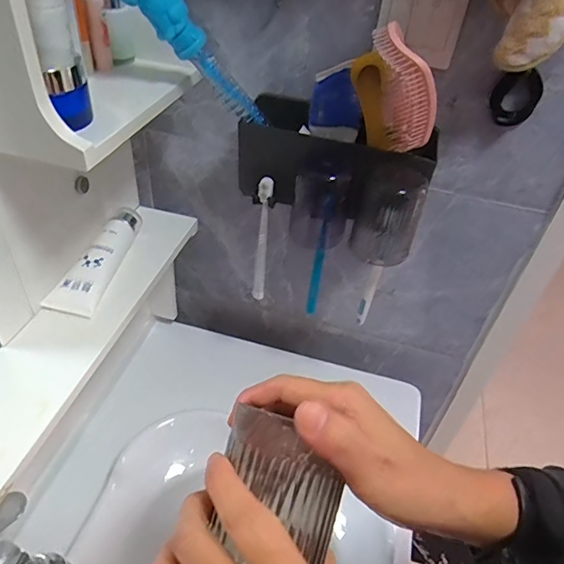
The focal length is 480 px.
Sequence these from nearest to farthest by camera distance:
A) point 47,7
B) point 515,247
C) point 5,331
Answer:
point 47,7
point 5,331
point 515,247

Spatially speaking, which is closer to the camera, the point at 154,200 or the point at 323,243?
the point at 323,243

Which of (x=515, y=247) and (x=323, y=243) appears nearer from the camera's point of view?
(x=323, y=243)

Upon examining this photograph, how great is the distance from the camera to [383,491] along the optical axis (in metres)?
0.241

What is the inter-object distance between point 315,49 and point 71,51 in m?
0.257

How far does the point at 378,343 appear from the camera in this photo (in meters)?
0.812

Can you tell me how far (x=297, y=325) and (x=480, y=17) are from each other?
0.522 meters

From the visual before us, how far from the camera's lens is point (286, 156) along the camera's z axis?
1.723 ft

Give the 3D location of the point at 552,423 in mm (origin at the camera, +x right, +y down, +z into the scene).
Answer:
(1228, 640, 2170)

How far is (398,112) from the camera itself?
46.2 centimetres

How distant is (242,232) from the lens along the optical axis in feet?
2.423

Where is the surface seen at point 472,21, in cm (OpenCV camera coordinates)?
(19.2, -26.2, 48.1)

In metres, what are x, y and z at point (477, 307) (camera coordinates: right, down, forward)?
(0.290, 0.038, 0.709)

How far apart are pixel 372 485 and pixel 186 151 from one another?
547 mm

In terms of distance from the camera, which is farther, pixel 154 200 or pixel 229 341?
pixel 229 341

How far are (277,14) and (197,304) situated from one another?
0.496m

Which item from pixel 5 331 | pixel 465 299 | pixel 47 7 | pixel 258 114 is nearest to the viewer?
pixel 47 7

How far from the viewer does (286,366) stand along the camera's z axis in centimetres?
79.1

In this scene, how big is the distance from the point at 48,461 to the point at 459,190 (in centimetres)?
62.7

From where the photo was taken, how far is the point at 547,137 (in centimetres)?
52.2

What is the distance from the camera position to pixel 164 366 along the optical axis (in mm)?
785

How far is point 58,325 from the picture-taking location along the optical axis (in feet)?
1.672

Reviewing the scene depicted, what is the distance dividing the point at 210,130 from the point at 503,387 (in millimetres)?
2059
